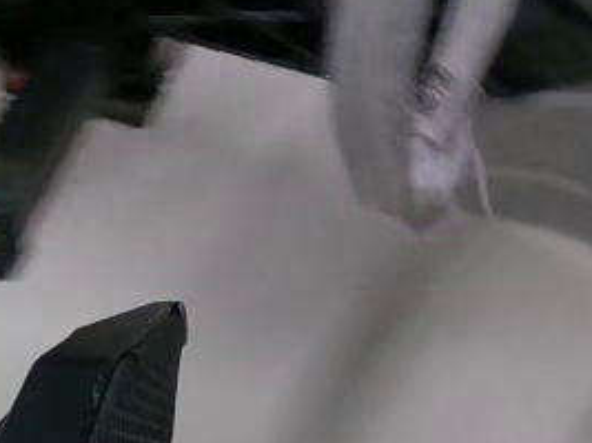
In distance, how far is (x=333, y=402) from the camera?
0.627 feet

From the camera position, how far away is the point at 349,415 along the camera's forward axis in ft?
0.621

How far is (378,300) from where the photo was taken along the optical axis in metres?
0.204

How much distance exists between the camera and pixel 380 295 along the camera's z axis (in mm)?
205

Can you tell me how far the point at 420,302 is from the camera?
20.4cm

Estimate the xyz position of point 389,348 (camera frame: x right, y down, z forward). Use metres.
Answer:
(0.021, 0.029, 0.198)

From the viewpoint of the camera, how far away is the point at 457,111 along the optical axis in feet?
0.396

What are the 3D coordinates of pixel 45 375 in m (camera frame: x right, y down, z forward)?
(-0.021, 0.013, 0.075)

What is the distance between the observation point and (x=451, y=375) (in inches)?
7.64

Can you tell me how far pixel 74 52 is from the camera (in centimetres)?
13.1

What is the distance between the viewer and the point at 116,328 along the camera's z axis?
88mm
